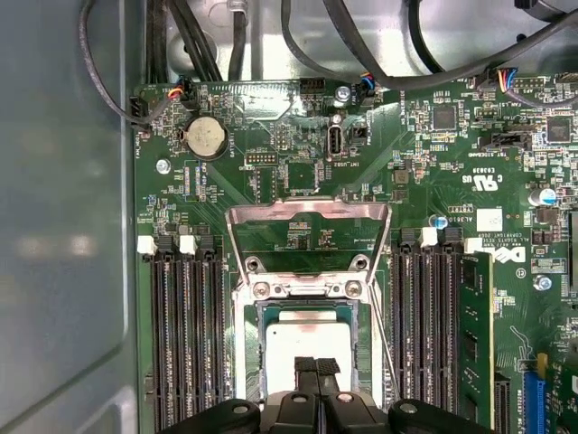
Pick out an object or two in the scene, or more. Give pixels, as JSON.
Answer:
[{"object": "cpu cover", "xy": [308, 215]}]

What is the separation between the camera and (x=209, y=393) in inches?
7.33

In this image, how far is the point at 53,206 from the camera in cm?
13.1

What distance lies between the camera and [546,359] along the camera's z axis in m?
0.171

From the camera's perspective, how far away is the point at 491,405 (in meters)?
0.150

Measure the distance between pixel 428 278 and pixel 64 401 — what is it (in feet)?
0.550

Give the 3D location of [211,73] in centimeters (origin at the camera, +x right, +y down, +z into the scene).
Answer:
(-4.3, -8.2, 19.7)

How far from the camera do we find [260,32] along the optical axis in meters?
0.200

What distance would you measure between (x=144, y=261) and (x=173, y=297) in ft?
0.080

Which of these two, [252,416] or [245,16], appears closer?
[252,416]

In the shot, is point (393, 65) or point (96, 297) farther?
point (393, 65)

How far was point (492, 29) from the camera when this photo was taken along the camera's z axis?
0.196 metres

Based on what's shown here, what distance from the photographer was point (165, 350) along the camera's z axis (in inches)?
7.37

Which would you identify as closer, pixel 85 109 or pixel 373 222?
pixel 85 109

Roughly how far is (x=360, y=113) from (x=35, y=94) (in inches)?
5.52

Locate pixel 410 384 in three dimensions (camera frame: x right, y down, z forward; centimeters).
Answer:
(6.2, 8.4, 18.2)

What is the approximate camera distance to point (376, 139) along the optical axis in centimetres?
18.4

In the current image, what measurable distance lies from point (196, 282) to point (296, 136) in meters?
0.092
